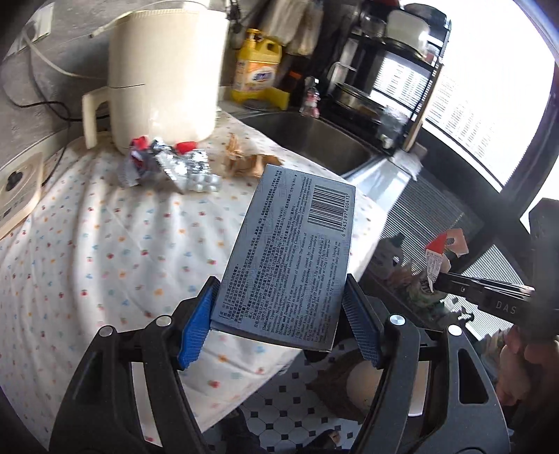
Operator: The pill blister at [203, 182] closer than 50 cm to the lens? Format: JSON
Robot: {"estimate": true}
Operator: What's the depth to the spot at [296, 44], in cm? Format: JSON
Robot: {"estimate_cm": 52.1}
Operator: Estimate, in the real 3D scene, the distance from the blue-grey medicine box at [293, 251] to the cream air fryer at [164, 70]. Answer in cm. Format: JSON
Robot: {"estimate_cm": 30.8}
Operator: Looking at this photo, what's the depth of the flowered tablecloth at [105, 251], in cm? Format: JSON
Robot: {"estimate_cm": 18.5}
Operator: Could you estimate how far the blue-grey medicine box at [293, 251] is from the camera, in cm? Format: JSON
Robot: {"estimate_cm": 11.0}
Operator: distance the spot at [129, 162] and the flowered tablecloth at [105, 251]
Answer in cm. Format: JSON
Robot: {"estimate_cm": 12.3}
Operator: What's the distance from my viewpoint to the cream air fryer at [164, 70], in cm? Format: JSON
Robot: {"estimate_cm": 21.6}
Operator: Is the camera closer to the spot at [338, 70] than to the spot at [335, 45]? Format: JSON
Robot: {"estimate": false}
